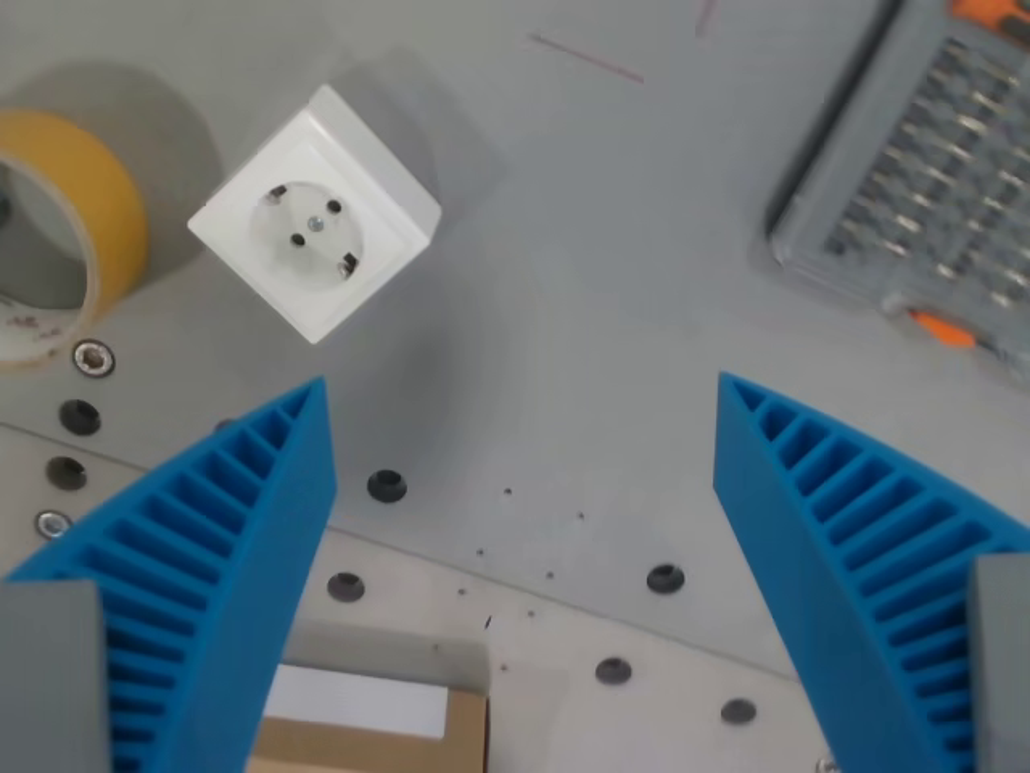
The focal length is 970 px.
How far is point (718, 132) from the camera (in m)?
0.375
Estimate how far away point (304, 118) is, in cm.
32.8
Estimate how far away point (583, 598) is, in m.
0.470
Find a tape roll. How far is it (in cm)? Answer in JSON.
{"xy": [87, 197], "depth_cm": 34.5}
